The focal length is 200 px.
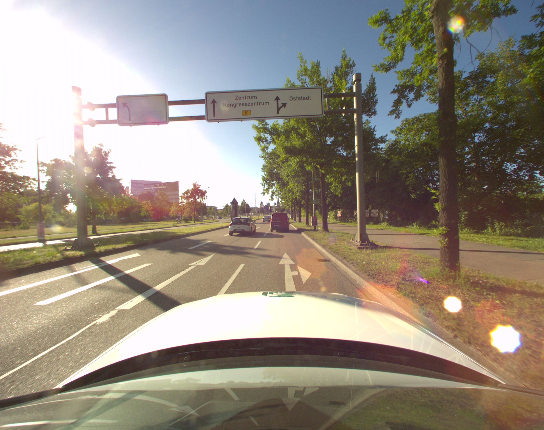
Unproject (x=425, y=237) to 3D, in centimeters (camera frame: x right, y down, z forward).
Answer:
(742, 115, 1009)

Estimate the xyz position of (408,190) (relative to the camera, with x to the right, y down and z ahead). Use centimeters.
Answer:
(1128, -198, 1734)

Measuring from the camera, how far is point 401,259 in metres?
5.84

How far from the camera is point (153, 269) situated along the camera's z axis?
19.6 ft

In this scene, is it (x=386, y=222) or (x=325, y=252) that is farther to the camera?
(x=386, y=222)

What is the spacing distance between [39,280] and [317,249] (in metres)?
8.66

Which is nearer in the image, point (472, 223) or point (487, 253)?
point (487, 253)

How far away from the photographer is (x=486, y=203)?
12.9 meters

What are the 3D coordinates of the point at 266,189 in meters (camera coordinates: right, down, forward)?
(-1.49, -3.70, 32.07)

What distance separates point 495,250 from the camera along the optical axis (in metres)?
6.32

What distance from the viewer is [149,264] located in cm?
664

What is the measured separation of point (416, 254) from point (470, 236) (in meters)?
5.29

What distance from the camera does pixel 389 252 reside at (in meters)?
7.16

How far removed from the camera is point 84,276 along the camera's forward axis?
5461 millimetres

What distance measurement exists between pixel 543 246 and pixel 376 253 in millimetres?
5270

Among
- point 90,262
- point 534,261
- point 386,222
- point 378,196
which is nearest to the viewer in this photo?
point 534,261

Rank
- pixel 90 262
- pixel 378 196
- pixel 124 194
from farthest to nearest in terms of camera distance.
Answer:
pixel 124 194 > pixel 378 196 > pixel 90 262

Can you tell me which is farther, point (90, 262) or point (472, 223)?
point (472, 223)

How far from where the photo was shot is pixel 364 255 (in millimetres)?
6471

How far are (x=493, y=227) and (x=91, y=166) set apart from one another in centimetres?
3623

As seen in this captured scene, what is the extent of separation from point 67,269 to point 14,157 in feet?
61.5

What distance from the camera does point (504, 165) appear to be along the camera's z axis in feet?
40.2

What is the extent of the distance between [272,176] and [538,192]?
26.5 meters
